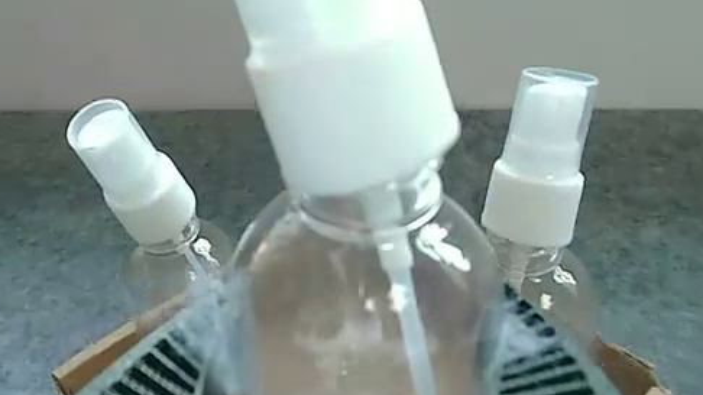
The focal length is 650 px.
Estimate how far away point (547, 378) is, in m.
0.094
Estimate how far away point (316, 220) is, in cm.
10.0
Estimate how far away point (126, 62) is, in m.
0.453
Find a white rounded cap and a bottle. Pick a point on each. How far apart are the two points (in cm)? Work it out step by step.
White rounded cap: at (148, 193), depth: about 18.4 cm
Bottle: at (535, 181), depth: about 16.6 cm
Offset across the image: about 10.2 cm
Depth offset = 18.4 - 16.6 = 1.8 cm
Distance = sqrt(offset across the image^2 + depth offset^2) = sqrt(10.2^2 + 1.8^2) = 10.4 cm
